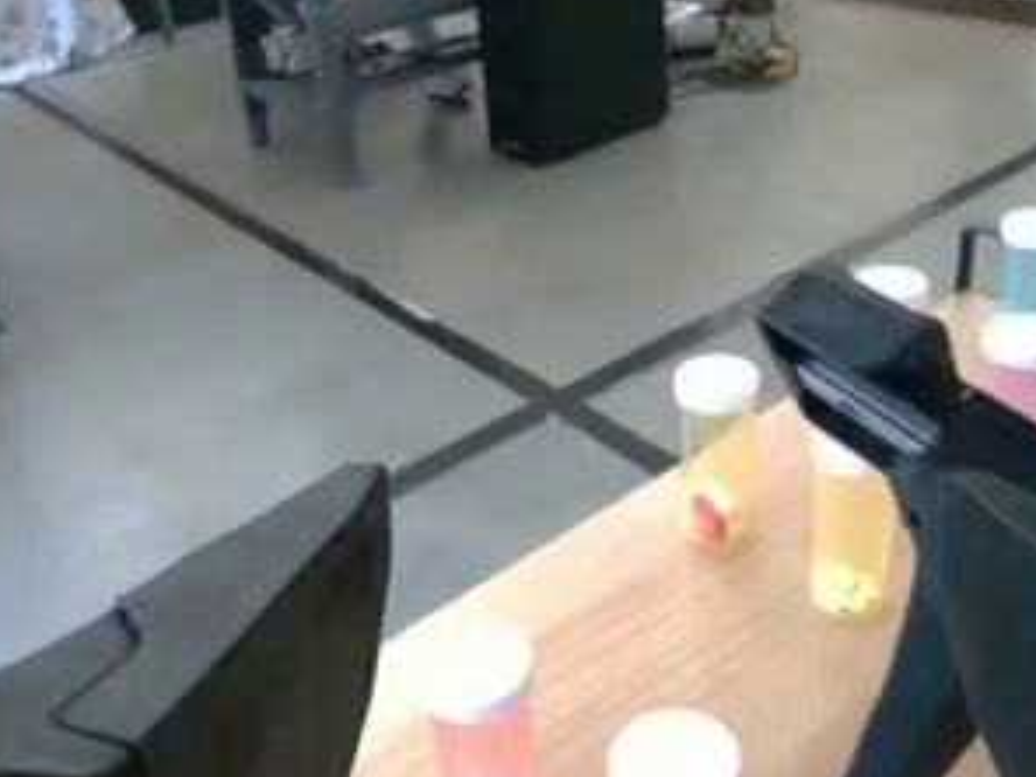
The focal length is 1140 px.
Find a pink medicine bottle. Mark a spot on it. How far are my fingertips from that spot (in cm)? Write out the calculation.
Where the fingertips would meet: pixel (686, 526), depth ≈ 11.0 cm
Pink medicine bottle: pixel (484, 666), depth ≈ 25.6 cm
Forward = object depth - fingertip depth = 25.6 - 11.0 = 14.6 cm
Right of the fingertips ≈ -3.2 cm
Down from the fingertips ≈ 5.8 cm
Distance = √(forward² + right² + down²) = √(14.6² + (-3.2)² + 5.8²) = 16.0 cm
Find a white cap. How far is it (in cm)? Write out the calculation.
Position in the image: (670, 761)
Edge pixels: (610, 775), (740, 775)
Size in pixels = 740 - 610 = 130 px
Actual size ≈ 2.6 cm
Distance = focal length · actual size / size in pixels = 1140 · 2.6 / 130 = 22.8 cm
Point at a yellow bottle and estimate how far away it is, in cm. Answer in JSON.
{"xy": [719, 383], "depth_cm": 36.2}
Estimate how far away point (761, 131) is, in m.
3.731
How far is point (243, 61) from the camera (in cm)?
384.2
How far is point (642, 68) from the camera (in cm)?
371.7
